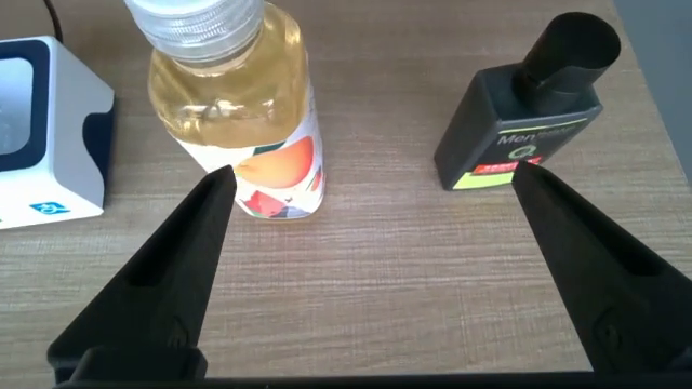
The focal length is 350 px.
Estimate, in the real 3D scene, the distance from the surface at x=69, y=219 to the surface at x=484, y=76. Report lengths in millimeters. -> They're about 300 millimeters apart.
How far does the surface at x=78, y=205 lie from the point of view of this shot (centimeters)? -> Close to 24.0 centimeters.
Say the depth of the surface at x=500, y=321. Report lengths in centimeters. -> Depth: 23.2 centimeters.
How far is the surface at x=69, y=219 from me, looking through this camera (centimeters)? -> 26.0 centimeters from the camera.
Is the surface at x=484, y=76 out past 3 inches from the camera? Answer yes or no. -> Yes.
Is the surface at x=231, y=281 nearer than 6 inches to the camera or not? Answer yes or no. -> No.
